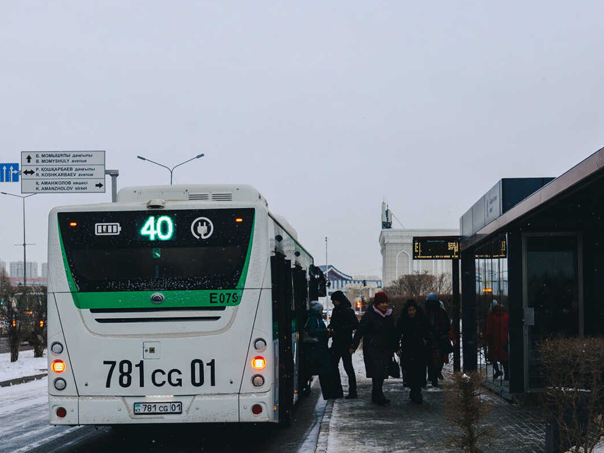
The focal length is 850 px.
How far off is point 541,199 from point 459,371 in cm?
415

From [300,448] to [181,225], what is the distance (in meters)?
3.18

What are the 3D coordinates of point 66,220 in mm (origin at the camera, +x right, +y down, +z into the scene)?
(-2703, -69, 9807)

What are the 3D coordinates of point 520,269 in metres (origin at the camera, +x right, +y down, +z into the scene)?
(3.69, 0.73, 14.30)

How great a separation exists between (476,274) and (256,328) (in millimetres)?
10666

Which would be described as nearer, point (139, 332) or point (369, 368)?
point (139, 332)

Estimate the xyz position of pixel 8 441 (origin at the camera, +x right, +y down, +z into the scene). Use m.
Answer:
(-3.80, 2.79, 11.01)

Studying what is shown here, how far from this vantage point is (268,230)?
9.83m

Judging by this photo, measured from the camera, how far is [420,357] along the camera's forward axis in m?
14.0

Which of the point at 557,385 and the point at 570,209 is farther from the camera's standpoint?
the point at 570,209

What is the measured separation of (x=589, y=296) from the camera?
14387 mm

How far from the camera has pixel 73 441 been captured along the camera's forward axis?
1123 cm

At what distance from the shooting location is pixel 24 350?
39.9 m

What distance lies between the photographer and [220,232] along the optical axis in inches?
383

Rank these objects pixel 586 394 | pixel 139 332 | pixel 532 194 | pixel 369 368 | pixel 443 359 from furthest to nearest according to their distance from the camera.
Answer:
pixel 443 359
pixel 369 368
pixel 532 194
pixel 139 332
pixel 586 394

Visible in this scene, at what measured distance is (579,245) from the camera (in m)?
14.6

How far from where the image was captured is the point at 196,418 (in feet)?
30.7

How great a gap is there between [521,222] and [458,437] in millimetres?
6237

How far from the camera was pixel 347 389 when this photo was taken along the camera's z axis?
16.5 meters

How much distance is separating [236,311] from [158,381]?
115cm

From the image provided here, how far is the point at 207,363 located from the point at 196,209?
177 centimetres

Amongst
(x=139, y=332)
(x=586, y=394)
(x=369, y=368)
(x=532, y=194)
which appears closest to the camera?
(x=586, y=394)

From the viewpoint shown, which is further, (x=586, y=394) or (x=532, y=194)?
(x=532, y=194)
